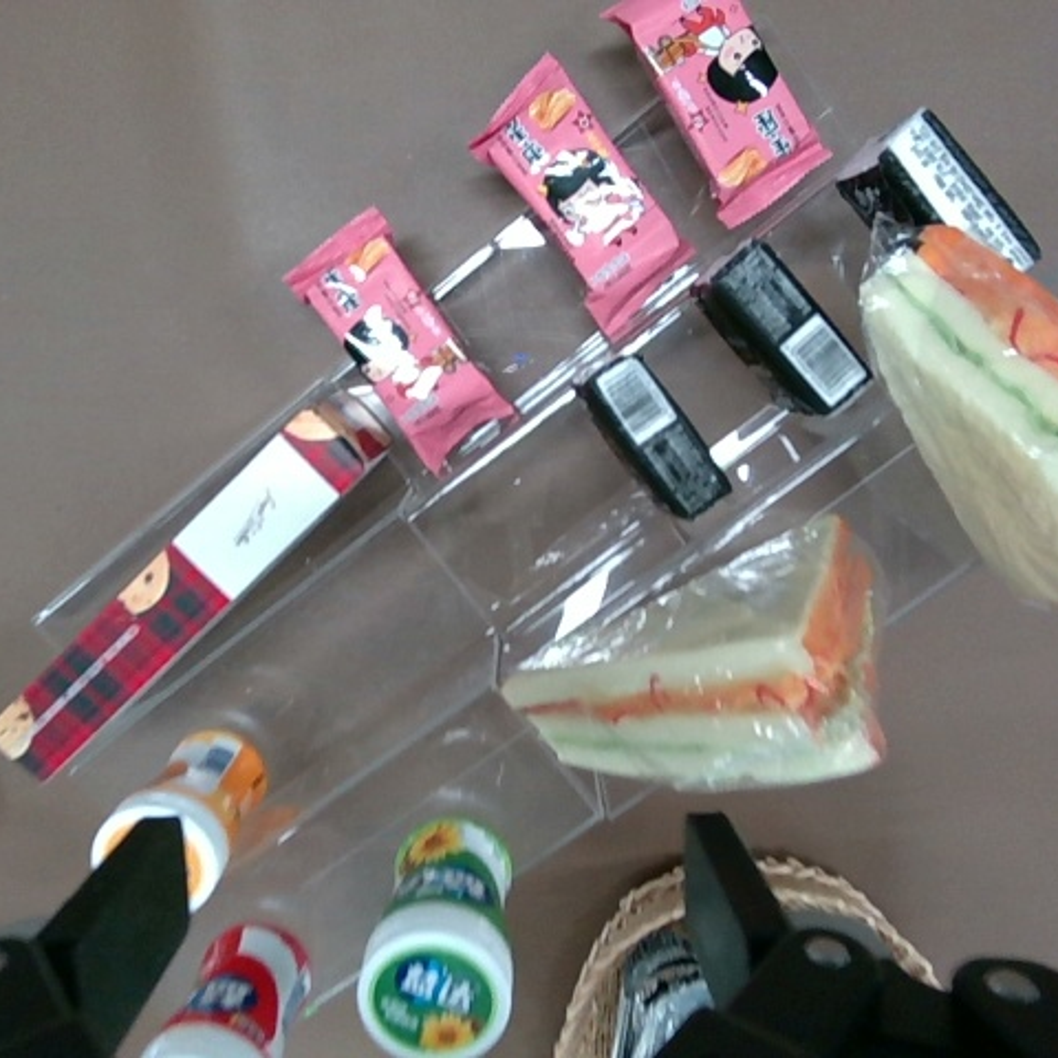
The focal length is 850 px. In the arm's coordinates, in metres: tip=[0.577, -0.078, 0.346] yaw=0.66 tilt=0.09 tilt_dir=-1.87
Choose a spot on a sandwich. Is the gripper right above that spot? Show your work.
Sandwich: at (1028, 430)
Going straight down, the gripper lands at: (525, 516)
Gap right in the picture ≈ 0.168 m
Gap up in the picture ≈ 0.060 m
Picture right, in the arm's axes = (cos(yaw), sin(yaw)) = (cos(0.66), sin(0.66)) = (0.790, 0.613)
Picture up, in the arm's axes = (-sin(yaw), cos(yaw)) = (-0.613, 0.790)
Move = gap right × picture right + gap up × picture up = 0.168 × (0.790, 0.613) + 0.060 × (-0.613, 0.790) = (0.096, 0.150) m
Goal = tip + move = (0.577, -0.078) + (0.096, 0.150) = (0.673, 0.072) m
Length of the move = √(0.096² + 0.150²) = 0.178 m
Lined up (within 0.02 m)? 0.178 ≥ 0.02, so no
